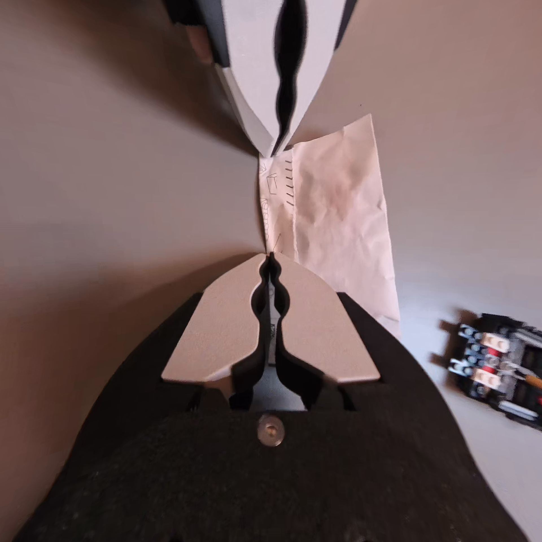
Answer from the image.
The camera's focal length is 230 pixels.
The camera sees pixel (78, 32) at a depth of 14.1cm.
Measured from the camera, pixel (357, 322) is 8.2cm away.
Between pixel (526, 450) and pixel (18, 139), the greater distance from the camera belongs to pixel (526, 450).
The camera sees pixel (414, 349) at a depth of 15.5cm.
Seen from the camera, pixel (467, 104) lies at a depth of 17.3cm.
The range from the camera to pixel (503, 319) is 14.3cm.
